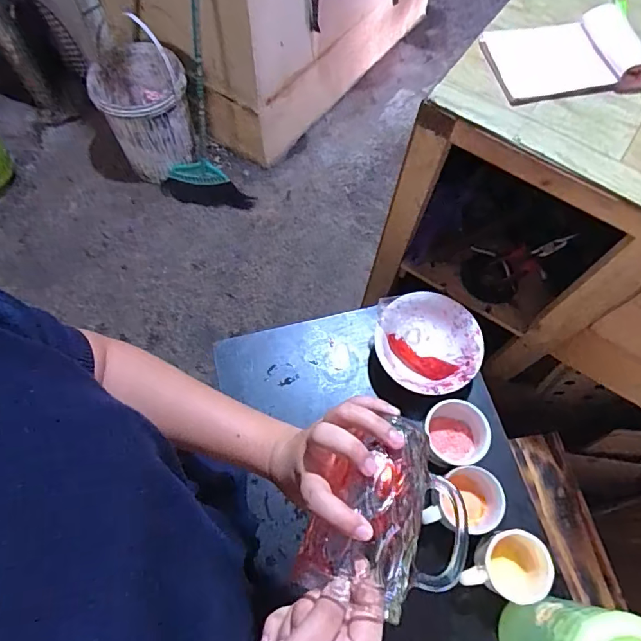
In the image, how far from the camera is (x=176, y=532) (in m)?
0.329

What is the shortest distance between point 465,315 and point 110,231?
1296mm

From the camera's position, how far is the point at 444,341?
73.2 cm

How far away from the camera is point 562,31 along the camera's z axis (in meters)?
0.586

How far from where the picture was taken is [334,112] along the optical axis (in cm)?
174.1

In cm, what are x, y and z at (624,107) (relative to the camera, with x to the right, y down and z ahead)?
(35.4, -24.9, 55.4)

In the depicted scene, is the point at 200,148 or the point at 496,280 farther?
the point at 200,148

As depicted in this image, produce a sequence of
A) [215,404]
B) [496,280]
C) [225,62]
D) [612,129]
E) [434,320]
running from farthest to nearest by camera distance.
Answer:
[225,62]
[496,280]
[434,320]
[612,129]
[215,404]

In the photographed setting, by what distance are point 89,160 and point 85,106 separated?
18.1 cm

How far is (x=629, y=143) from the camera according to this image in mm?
531

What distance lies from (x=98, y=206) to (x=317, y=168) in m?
0.770

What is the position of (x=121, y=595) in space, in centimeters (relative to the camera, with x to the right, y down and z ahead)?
(-11.6, 16.0, 27.4)

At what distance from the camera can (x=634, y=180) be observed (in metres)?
0.509

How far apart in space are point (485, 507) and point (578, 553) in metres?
0.224

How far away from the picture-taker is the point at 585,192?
521mm

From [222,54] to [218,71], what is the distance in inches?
2.98

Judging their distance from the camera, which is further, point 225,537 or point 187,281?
point 187,281

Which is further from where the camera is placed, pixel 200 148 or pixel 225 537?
pixel 200 148

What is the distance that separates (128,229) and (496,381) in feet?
4.106

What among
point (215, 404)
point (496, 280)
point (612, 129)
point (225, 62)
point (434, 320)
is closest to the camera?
point (215, 404)

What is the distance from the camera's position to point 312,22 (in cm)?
139.3

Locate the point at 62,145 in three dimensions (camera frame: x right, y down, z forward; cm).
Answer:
(-92.5, -62.6, 167.1)

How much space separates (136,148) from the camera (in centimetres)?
150.2
